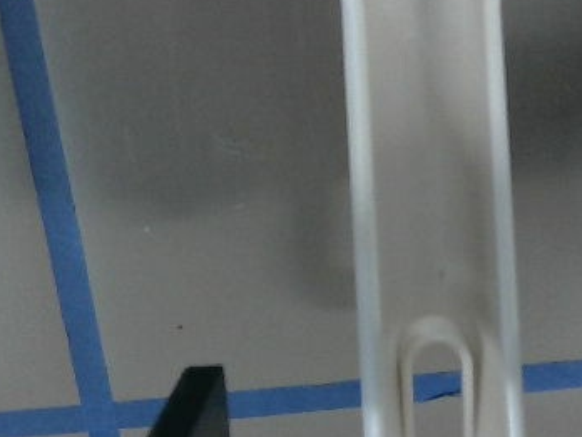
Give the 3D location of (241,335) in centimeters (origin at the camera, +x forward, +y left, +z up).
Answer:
(24.8, 1.5, -3.6)

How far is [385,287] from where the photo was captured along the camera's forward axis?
0.499 feet

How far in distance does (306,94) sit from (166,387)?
10.3cm

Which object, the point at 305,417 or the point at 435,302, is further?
the point at 305,417

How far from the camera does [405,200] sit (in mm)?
153

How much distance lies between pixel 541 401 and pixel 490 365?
0.354 ft

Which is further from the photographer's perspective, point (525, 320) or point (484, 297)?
point (525, 320)

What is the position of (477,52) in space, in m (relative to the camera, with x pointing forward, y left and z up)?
(0.151, -0.037, 0.033)

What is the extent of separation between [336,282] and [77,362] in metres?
0.084

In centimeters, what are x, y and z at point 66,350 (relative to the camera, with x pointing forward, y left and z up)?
(25.3, 6.8, -4.0)

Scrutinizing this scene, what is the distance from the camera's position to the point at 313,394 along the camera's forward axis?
25.3cm

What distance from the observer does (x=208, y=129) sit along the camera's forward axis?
0.747 feet

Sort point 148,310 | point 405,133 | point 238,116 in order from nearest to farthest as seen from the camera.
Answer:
1. point 405,133
2. point 238,116
3. point 148,310

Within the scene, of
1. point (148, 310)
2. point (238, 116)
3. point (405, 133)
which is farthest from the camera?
point (148, 310)

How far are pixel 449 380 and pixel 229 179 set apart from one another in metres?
0.094

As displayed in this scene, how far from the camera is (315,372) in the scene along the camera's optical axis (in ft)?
0.822

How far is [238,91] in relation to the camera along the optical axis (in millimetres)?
224

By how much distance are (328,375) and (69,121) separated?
0.109m

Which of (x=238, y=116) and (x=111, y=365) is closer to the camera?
(x=238, y=116)

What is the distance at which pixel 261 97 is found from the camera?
0.224m

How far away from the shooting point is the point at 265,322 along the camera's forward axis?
24.6cm

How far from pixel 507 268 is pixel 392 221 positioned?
0.028 metres

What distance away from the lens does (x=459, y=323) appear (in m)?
0.156
